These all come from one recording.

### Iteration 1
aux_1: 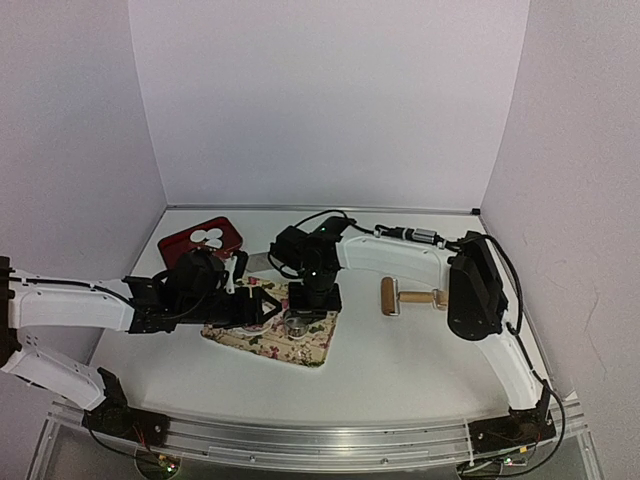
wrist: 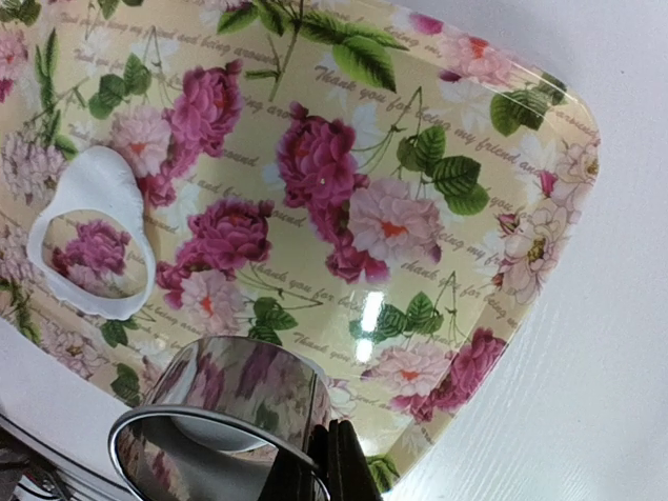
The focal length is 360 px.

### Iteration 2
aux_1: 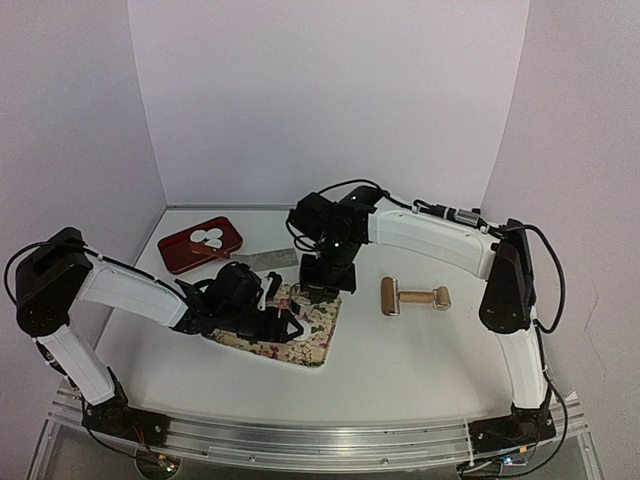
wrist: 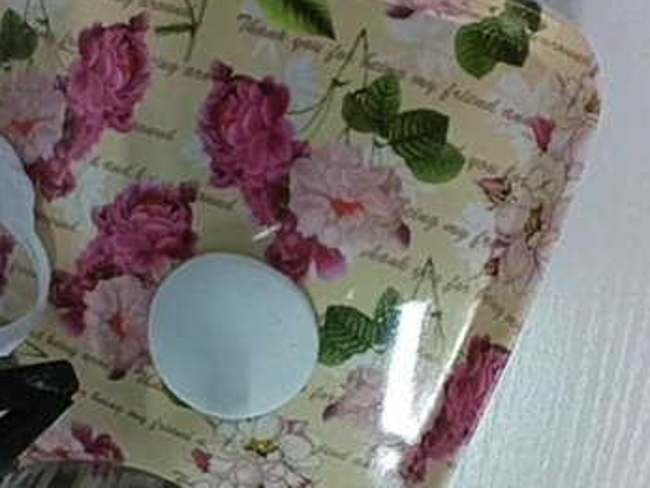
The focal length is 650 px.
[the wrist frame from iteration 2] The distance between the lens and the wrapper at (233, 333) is 198 mm.
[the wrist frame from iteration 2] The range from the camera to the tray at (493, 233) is 182 mm.
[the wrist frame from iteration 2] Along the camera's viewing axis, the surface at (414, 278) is 188 mm out.
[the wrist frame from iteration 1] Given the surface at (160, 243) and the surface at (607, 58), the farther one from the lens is the surface at (160, 243).
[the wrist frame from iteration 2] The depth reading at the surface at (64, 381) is 189 mm.
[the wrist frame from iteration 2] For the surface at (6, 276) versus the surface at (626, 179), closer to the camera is the surface at (626, 179).
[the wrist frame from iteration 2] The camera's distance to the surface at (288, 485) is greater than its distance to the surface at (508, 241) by 30 mm.
